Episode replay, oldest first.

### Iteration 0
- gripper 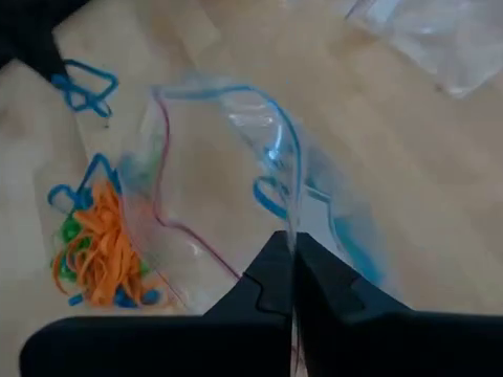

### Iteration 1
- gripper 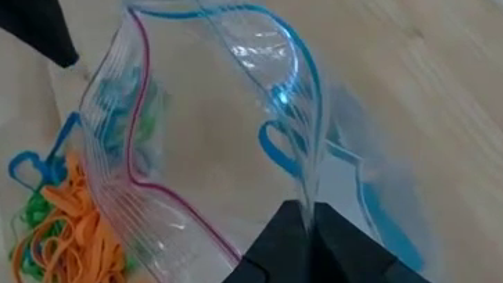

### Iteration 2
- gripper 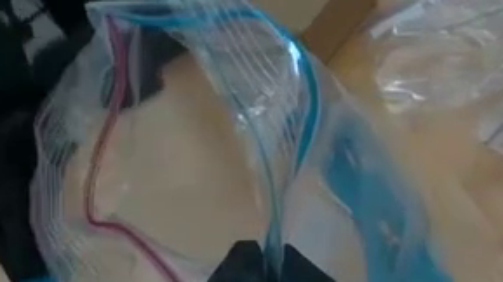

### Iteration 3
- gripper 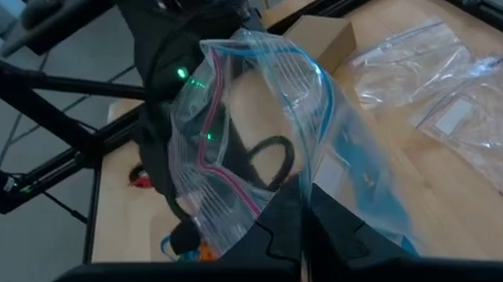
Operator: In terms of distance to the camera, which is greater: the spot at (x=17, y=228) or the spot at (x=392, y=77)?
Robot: The spot at (x=17, y=228)
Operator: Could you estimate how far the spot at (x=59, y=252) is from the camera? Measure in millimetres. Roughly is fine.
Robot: About 1675 millimeters
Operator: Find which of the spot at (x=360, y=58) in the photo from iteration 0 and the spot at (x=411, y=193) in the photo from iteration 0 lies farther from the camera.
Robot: The spot at (x=360, y=58) in the photo from iteration 0
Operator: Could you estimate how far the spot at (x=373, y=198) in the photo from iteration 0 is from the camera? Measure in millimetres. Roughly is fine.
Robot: About 284 millimeters
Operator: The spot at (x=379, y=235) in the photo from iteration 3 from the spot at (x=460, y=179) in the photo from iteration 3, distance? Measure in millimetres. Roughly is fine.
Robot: About 343 millimeters
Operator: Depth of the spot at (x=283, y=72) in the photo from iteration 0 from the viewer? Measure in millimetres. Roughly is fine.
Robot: About 355 millimeters
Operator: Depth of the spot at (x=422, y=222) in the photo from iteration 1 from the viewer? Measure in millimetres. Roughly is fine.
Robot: About 274 millimeters
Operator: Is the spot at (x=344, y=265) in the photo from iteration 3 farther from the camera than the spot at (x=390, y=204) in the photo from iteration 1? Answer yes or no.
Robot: No
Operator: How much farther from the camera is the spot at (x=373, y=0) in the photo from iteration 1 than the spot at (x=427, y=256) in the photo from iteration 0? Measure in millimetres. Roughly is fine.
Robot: 86 millimeters
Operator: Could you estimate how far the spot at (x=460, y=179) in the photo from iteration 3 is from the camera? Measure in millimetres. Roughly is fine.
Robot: About 342 millimeters
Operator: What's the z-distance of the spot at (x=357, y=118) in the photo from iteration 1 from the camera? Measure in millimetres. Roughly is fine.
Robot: About 314 millimeters
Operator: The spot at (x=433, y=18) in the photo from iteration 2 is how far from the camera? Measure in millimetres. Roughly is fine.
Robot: About 525 millimeters
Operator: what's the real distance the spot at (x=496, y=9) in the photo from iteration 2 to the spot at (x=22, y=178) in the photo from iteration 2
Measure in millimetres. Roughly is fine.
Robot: About 415 millimeters
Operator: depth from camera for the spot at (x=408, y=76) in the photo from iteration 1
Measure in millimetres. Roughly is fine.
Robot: About 311 millimeters
